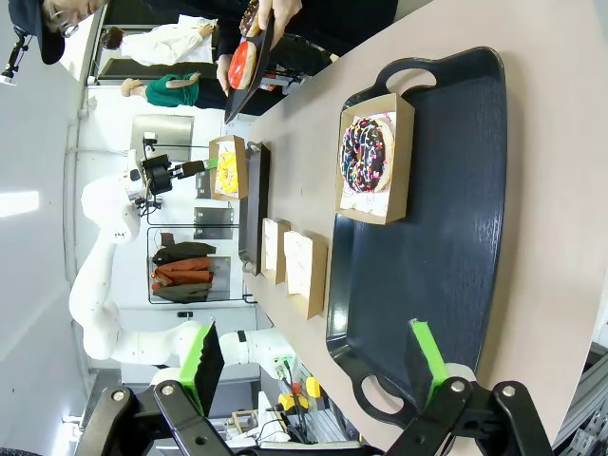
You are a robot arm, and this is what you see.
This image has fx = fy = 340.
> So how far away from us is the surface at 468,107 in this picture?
Roughly 288 millimeters
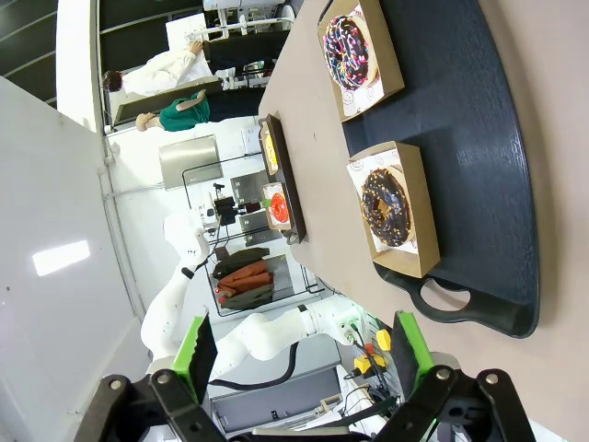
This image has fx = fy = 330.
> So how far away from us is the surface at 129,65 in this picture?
Roughly 3719 millimeters
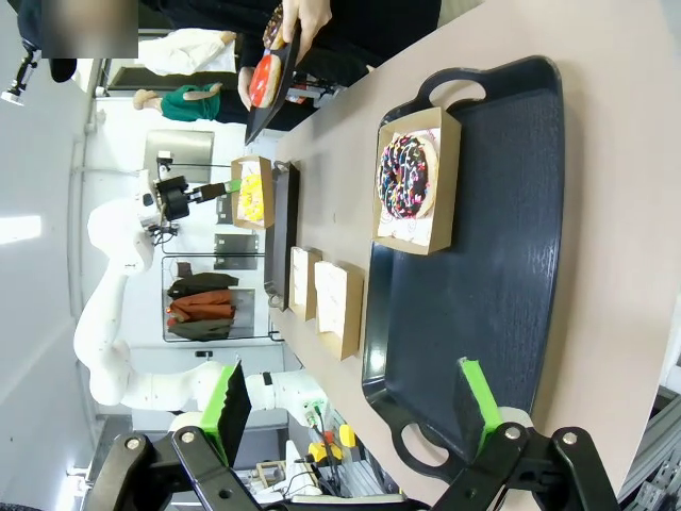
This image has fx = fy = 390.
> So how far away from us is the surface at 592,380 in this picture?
Roughly 231 millimeters
